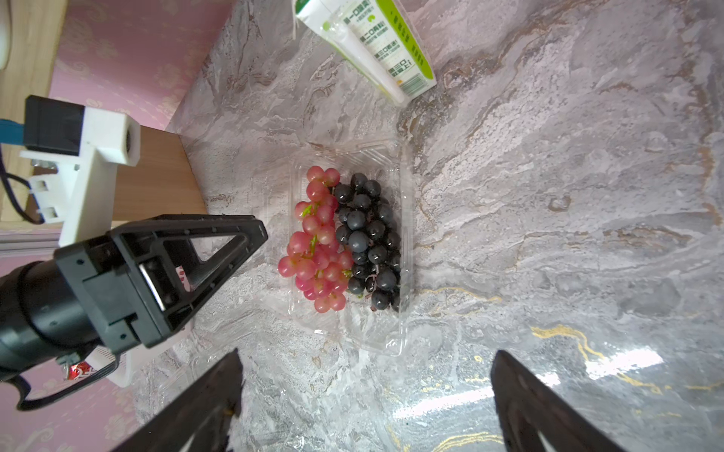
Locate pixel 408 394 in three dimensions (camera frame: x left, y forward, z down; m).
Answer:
(-0.048, 0.259, 0.165)

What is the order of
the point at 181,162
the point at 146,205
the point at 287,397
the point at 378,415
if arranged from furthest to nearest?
the point at 181,162
the point at 146,205
the point at 287,397
the point at 378,415

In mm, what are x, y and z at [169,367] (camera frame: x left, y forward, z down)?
(406, 534, 286)

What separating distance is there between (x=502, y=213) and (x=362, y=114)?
17.5 cm

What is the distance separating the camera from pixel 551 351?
0.198 m

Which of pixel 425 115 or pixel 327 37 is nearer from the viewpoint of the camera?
pixel 327 37

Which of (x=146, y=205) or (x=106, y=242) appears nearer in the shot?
(x=106, y=242)

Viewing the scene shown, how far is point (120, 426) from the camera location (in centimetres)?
64.2

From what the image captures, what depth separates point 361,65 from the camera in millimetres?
181

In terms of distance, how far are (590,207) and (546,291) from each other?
6.6cm

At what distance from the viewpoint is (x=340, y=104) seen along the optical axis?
30.4 cm

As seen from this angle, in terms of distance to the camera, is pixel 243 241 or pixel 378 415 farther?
pixel 378 415

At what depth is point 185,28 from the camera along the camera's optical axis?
1.414ft

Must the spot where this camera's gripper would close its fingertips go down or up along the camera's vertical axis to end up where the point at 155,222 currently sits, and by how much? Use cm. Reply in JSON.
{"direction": "up", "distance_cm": 5.0}

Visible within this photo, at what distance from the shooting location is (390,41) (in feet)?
0.565

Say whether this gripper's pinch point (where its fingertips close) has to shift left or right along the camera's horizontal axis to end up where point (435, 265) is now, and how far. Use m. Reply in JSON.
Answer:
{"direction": "right", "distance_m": 0.070}

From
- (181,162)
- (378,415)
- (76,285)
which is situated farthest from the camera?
(181,162)

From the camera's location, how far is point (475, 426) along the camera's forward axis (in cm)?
22.6

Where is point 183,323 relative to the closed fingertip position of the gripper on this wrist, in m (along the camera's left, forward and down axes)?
(0.113, 0.065, 0.009)

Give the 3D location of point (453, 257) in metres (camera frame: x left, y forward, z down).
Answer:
(-0.085, 0.236, 0.031)

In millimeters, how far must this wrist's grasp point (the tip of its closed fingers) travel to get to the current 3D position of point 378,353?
202

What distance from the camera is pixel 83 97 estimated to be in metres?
0.453

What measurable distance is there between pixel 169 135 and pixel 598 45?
24.71 inches

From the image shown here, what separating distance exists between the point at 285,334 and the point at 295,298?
0.053m

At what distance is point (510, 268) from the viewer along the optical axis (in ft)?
0.697

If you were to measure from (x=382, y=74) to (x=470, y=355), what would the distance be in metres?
0.235

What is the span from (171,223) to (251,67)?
32.7cm
